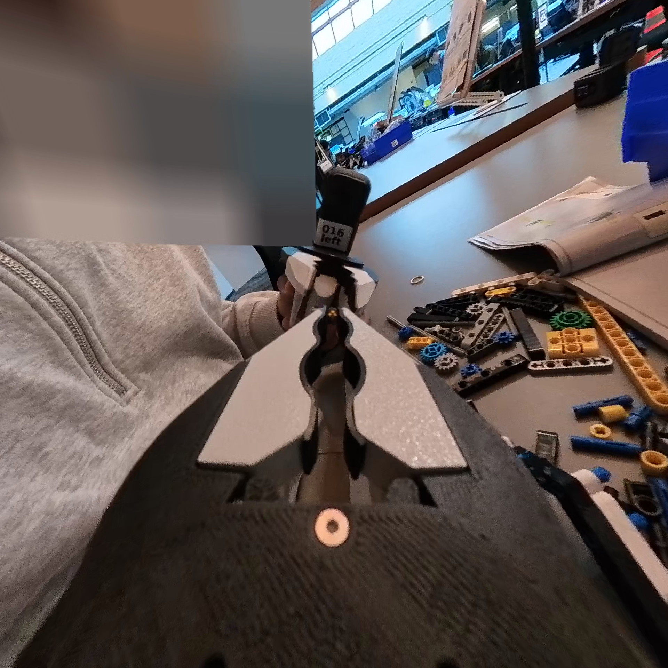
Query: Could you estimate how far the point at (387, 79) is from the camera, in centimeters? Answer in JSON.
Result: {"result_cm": 480.0}
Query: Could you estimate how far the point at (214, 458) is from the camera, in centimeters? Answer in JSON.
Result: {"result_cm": 6.5}
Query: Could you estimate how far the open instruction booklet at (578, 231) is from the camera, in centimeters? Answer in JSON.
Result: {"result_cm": 21.4}
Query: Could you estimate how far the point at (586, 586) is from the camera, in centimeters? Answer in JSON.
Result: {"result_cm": 10.5}
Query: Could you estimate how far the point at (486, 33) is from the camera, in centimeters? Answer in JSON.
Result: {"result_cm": 400.9}
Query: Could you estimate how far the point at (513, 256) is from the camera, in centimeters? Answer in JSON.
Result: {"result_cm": 29.1}
